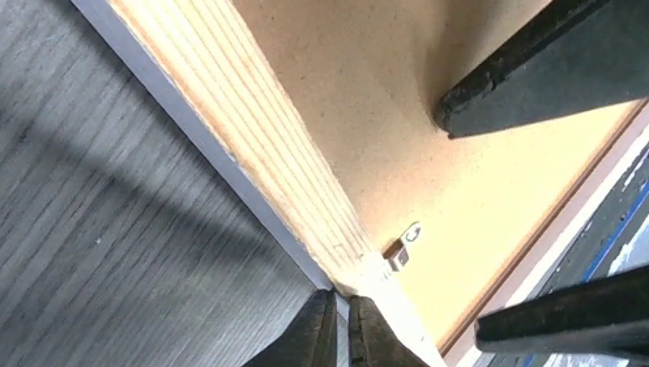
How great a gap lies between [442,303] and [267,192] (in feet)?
0.402

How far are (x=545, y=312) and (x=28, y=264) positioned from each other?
3.84 inches

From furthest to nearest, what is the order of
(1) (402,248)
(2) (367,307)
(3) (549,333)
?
(1) (402,248), (2) (367,307), (3) (549,333)

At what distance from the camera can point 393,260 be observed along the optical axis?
6.59 inches

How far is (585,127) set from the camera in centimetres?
23.3

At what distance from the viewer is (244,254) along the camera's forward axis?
0.460 ft

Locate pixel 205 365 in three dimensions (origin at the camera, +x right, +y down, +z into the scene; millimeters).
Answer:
(-32, 48, 148)

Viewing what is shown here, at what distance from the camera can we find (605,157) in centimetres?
25.9

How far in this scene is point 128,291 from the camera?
0.395ft

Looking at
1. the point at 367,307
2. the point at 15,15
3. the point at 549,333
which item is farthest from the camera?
the point at 367,307

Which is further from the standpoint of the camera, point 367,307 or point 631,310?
point 367,307

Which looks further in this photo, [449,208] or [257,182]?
[449,208]

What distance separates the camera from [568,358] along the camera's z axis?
0.448 meters

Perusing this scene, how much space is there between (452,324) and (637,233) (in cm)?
27.4

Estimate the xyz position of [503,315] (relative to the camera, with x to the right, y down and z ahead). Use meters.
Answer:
(0.038, 0.028, 0.115)

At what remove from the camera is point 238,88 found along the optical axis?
0.098 metres

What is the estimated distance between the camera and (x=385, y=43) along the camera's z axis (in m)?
0.129

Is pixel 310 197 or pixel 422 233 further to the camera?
pixel 422 233

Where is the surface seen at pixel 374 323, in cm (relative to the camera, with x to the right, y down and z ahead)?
(1.0, 2.9, 11.4)

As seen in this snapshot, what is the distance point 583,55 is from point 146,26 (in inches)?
3.71

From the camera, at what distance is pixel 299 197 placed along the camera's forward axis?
0.116 meters

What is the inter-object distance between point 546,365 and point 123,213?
0.383 m

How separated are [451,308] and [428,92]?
104mm
